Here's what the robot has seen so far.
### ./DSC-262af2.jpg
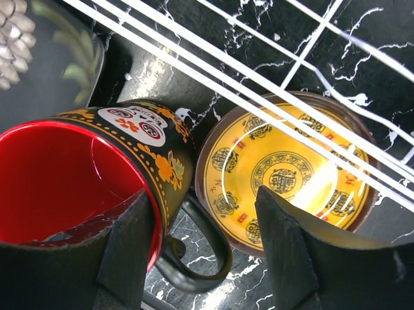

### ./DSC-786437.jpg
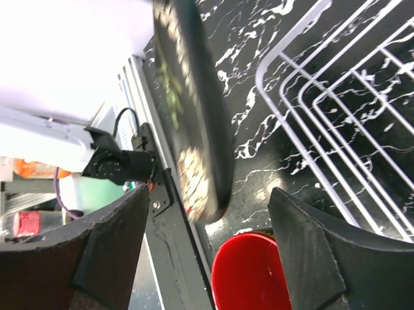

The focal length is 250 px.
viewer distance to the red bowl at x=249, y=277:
11.1 in
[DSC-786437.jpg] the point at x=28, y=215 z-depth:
26.3 in
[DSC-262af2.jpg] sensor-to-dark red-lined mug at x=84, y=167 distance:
7.4 in
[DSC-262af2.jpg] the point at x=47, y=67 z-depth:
8.8 in
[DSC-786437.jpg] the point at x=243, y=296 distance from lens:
10.5 in
